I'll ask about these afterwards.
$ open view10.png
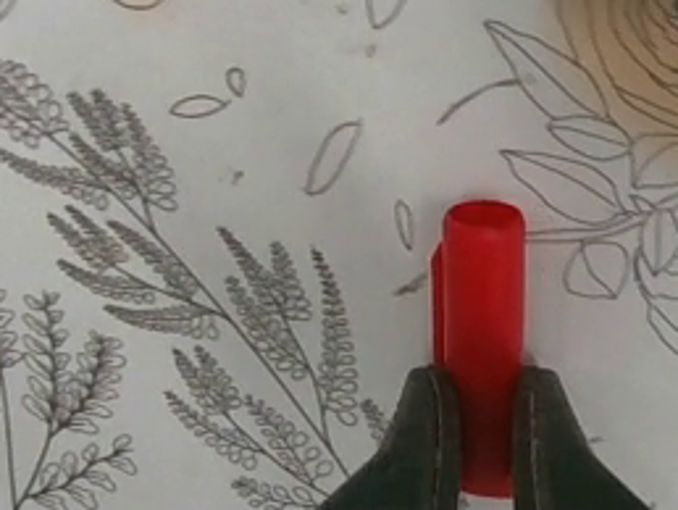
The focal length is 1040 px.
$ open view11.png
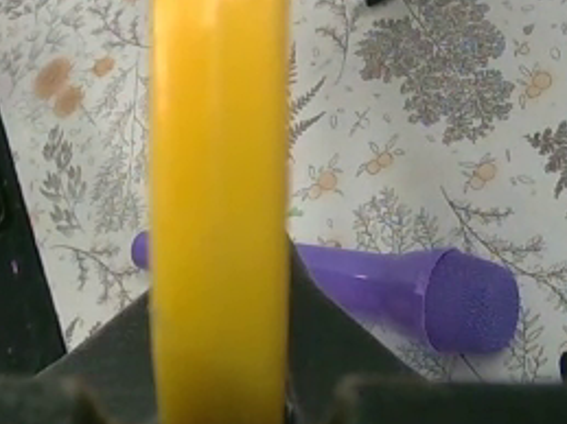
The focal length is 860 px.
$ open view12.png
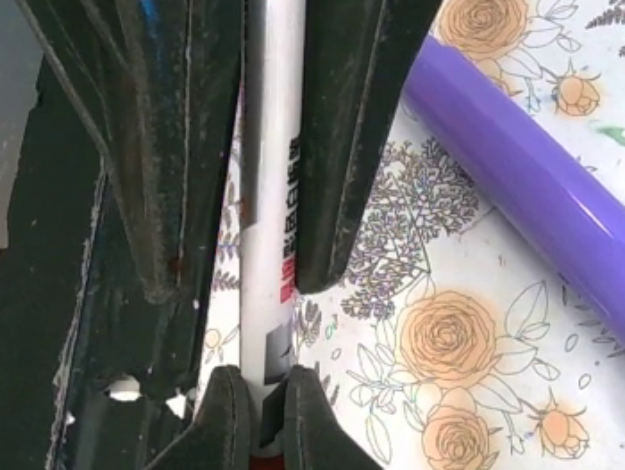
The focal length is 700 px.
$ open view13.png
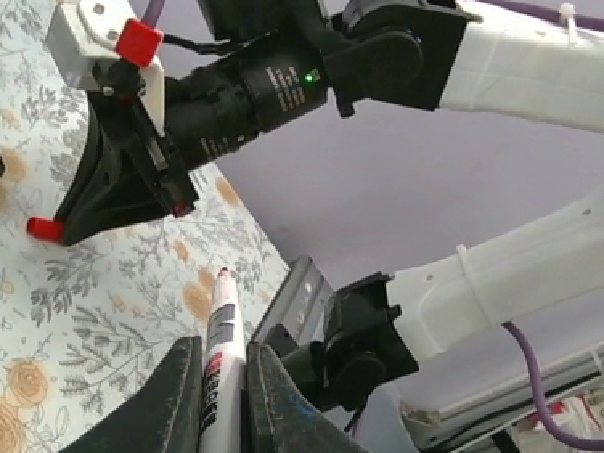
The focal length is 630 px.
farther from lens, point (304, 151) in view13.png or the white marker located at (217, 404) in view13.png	point (304, 151) in view13.png
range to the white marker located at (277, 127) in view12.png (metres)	0.122
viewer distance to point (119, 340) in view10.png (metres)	0.164
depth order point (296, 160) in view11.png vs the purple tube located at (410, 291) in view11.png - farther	point (296, 160) in view11.png
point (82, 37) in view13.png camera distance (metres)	0.308
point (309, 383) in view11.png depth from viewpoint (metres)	0.081
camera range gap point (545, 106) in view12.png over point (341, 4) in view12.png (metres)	0.192
